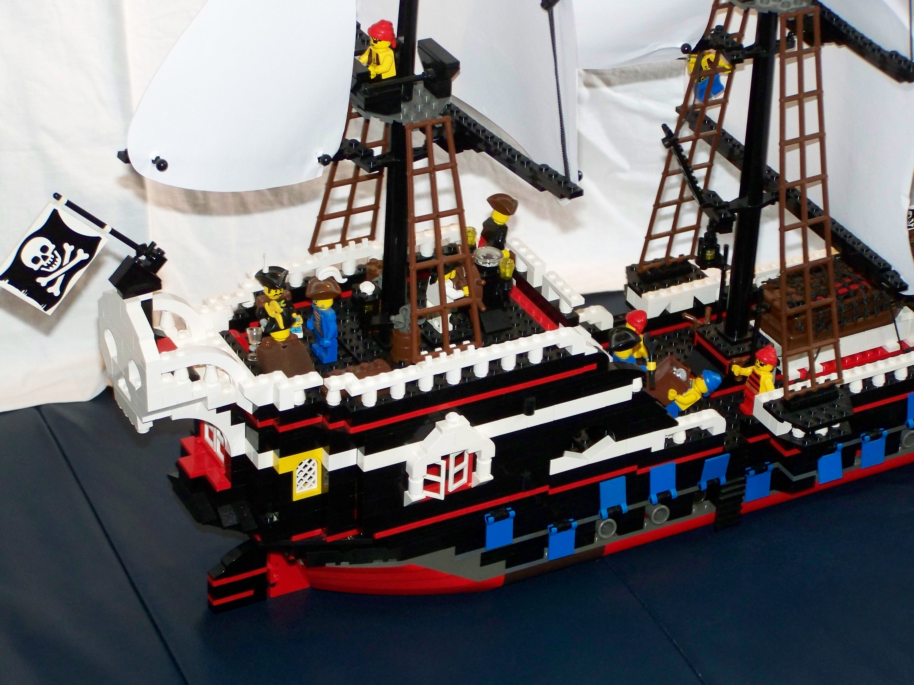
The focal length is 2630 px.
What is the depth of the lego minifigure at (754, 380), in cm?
149.4
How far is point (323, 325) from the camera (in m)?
1.364
